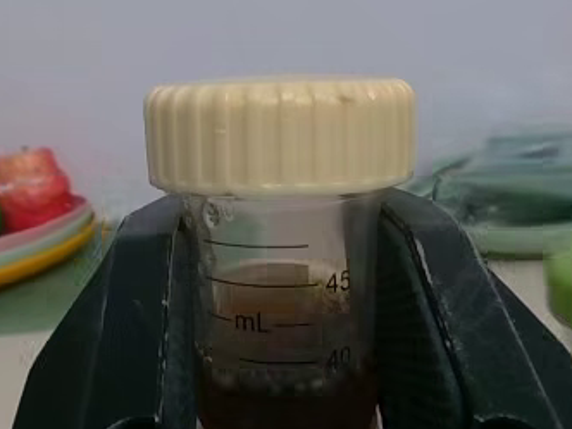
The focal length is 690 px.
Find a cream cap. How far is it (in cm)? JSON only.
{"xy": [274, 135], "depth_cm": 7.6}
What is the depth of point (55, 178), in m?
0.589
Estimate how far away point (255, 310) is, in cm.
8.4
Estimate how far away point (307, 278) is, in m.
0.082
